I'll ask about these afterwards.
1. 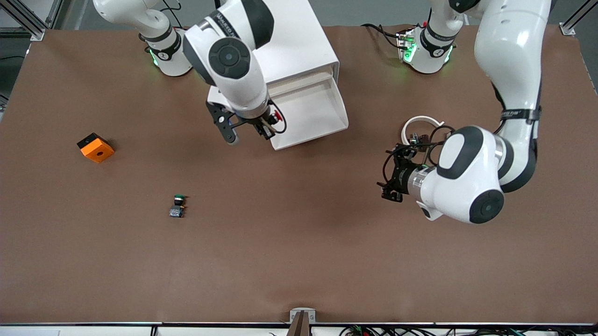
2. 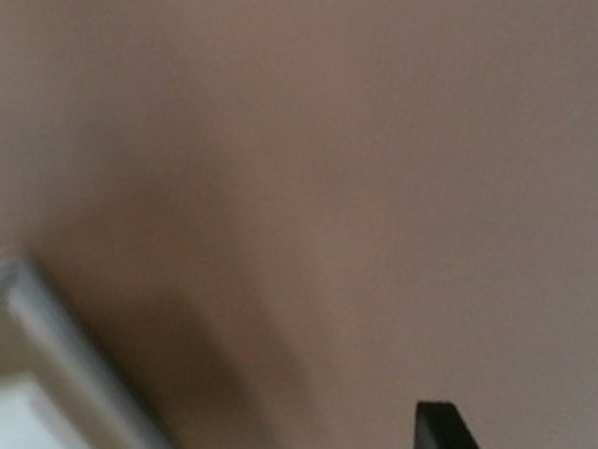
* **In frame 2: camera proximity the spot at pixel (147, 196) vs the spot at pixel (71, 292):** spot at pixel (147, 196)
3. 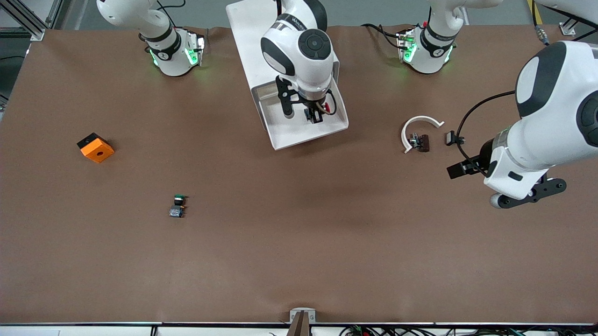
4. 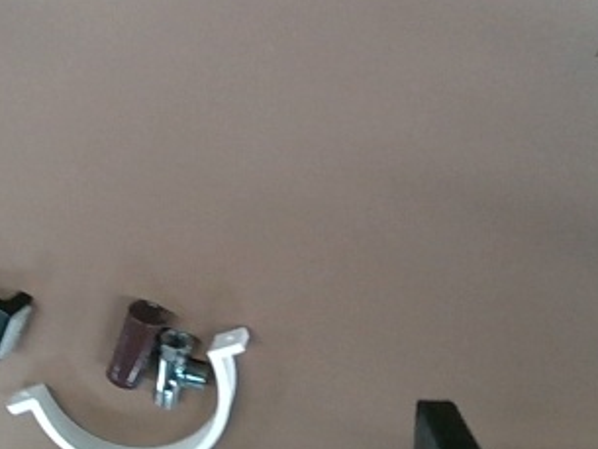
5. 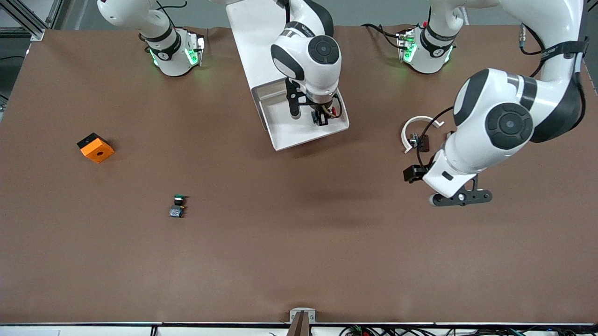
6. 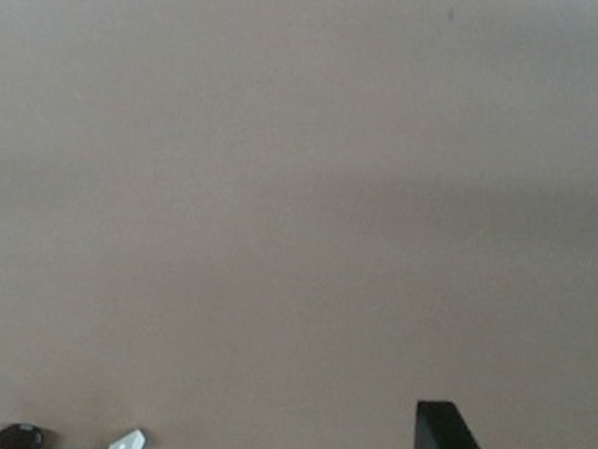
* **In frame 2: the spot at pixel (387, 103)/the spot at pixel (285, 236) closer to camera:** spot at pixel (387, 103)
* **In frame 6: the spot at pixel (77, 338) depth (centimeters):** 45.4
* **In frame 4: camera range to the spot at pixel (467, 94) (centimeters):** 49.6
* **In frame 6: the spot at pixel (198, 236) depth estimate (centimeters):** 43.5
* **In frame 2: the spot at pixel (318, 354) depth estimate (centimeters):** 48.2
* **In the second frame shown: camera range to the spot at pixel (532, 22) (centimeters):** 32.3
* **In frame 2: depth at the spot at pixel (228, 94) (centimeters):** 40.1
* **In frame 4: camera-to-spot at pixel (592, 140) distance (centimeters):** 50.4
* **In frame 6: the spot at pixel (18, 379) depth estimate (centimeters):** 46.2
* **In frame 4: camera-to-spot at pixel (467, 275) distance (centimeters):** 54.5
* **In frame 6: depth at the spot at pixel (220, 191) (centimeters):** 42.6
